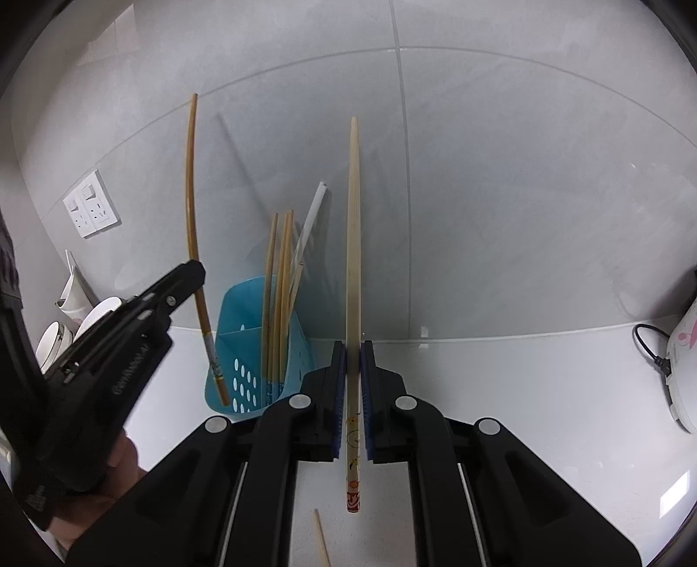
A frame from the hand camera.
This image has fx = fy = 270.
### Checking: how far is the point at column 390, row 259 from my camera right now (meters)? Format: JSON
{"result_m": 0.265}

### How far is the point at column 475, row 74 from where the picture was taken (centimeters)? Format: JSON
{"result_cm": 13.4}

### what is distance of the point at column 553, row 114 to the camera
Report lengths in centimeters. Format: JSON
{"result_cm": 13.6}

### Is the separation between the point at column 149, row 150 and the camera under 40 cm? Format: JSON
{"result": true}

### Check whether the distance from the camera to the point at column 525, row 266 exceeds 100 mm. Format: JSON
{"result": true}

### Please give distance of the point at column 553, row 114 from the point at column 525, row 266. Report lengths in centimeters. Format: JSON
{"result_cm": 16.1}

